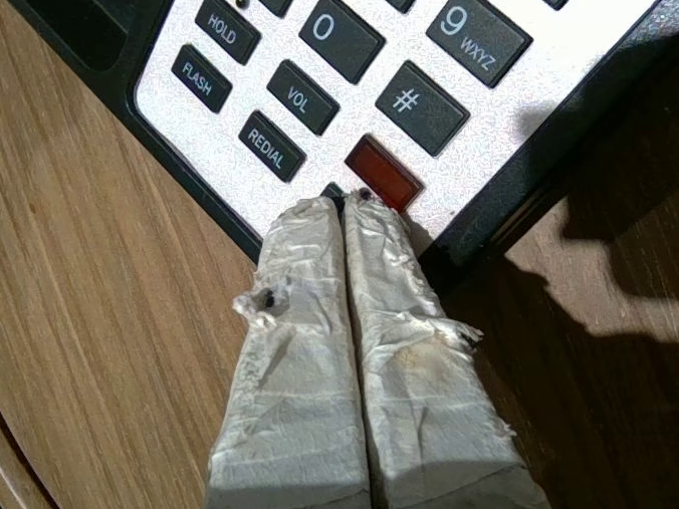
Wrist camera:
estimated depth of point (228, 207) - 14.6 centimetres
distance from point (228, 207) to point (138, 366) - 9.5 centimetres
distance camera to point (4, 306) - 24.0 centimetres
depth diff point (138, 366) - point (479, 81) - 10.4 centimetres
point (478, 500) depth value - 7.1 centimetres
depth at point (409, 176) - 12.1 centimetres
Euclidean distance point (478, 500) to point (479, 81) - 6.9 centimetres
